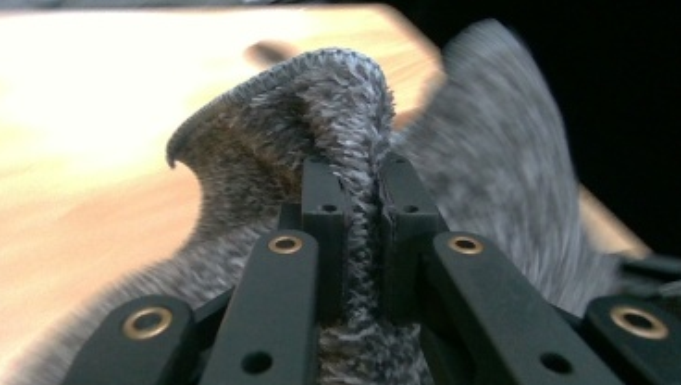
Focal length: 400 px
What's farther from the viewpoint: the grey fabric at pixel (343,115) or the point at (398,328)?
The grey fabric at pixel (343,115).
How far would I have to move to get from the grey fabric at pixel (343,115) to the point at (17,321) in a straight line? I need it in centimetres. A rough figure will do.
Around 21 cm.
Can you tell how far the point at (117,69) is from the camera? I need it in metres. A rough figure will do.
Around 0.35 m.
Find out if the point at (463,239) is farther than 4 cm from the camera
Yes.
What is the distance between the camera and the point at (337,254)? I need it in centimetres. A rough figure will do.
Around 9 cm.
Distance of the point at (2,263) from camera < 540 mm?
Yes.
